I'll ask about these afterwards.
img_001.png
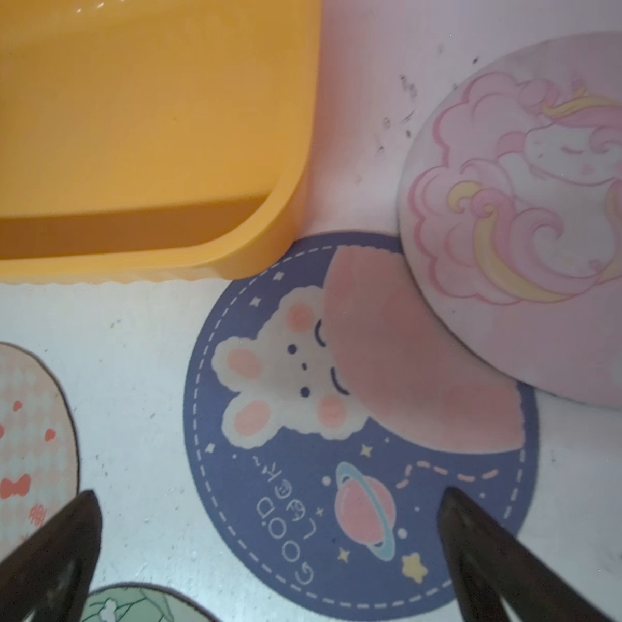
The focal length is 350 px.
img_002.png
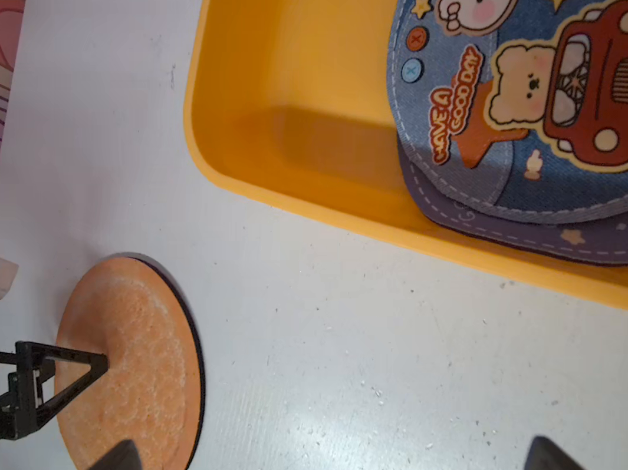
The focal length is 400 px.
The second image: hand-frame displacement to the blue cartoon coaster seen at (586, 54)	Right by 0.119m, up by 0.075m, forward by 0.150m
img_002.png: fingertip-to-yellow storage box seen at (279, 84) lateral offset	Left by 0.050m
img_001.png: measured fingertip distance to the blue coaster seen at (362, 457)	0.093m
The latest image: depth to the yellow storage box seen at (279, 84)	0.302m
